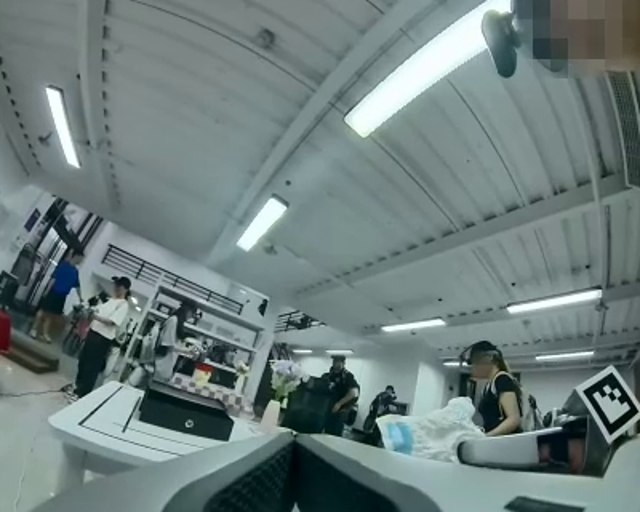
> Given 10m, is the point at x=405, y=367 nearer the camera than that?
yes
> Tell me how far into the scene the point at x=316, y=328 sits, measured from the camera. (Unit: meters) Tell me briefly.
Depth: 5.20m.
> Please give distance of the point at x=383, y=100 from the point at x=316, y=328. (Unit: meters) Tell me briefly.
About 4.63m.
